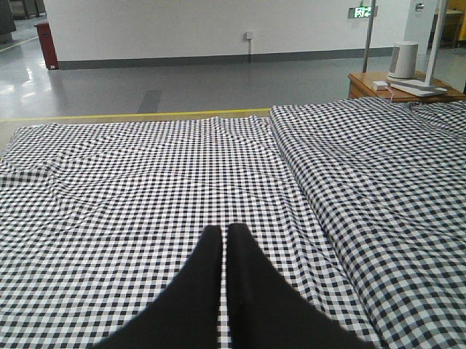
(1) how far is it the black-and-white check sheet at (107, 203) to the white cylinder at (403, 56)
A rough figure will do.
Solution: Around 5 feet.
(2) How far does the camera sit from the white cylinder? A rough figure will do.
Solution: The camera is 6 feet from the white cylinder.
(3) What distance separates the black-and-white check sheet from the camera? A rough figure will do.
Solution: I'd estimate 3 feet.
